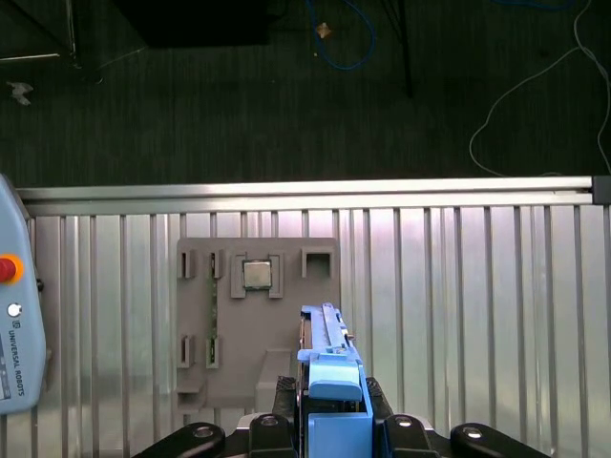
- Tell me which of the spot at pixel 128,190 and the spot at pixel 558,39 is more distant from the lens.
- The spot at pixel 558,39
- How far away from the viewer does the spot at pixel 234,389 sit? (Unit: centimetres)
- 47.6 cm
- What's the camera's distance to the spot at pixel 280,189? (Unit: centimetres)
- 48.9 cm
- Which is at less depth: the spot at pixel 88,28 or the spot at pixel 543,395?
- The spot at pixel 543,395
